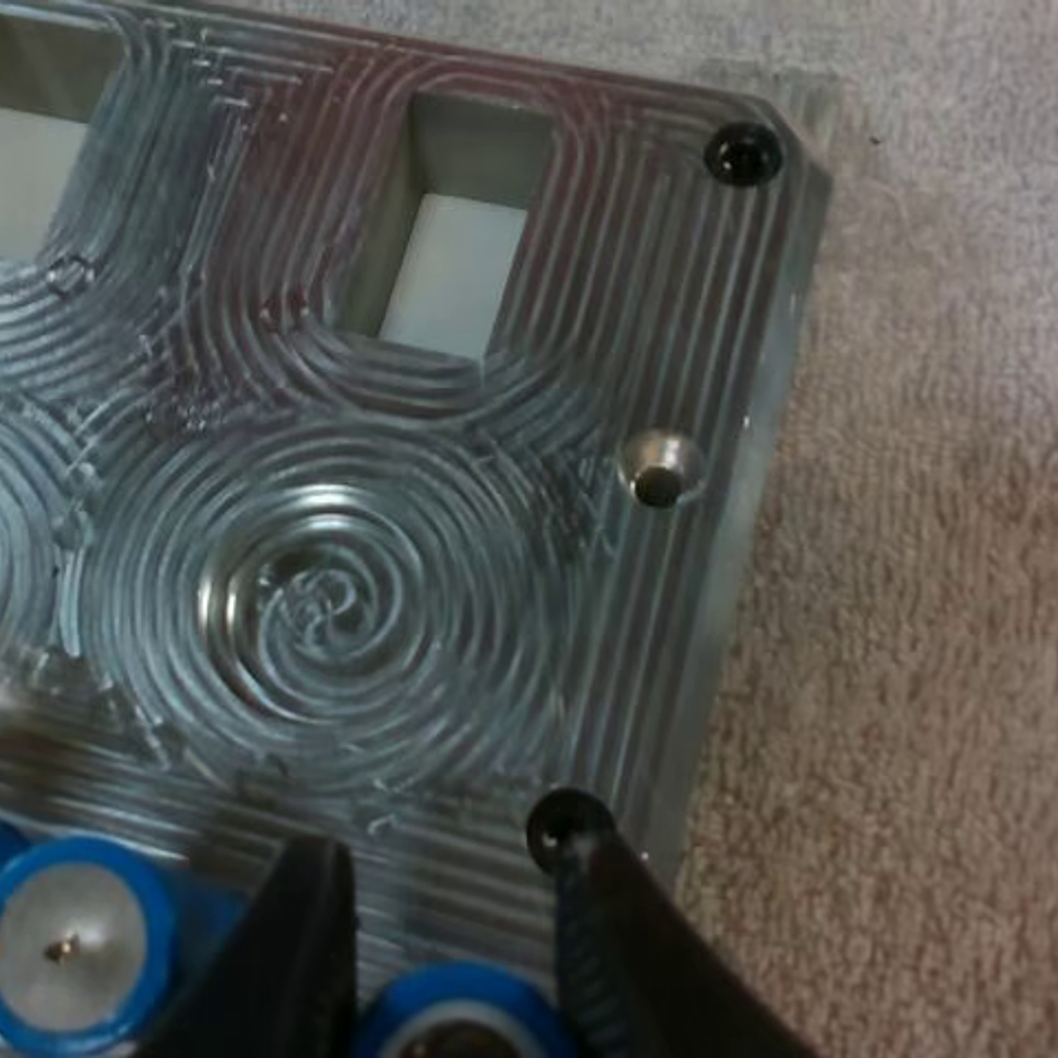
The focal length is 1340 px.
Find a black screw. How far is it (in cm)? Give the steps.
Location: (746, 153)
Edges: (706, 155), (783, 155)
Size in pixels = 783 - 706 = 77 px
True size ≈ 1.0 cm
Depth = focal length * true size / size in pixels = 1340 * 1.0 / 77 = 17.4 cm
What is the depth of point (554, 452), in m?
0.174
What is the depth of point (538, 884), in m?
0.157
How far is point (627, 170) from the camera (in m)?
0.187
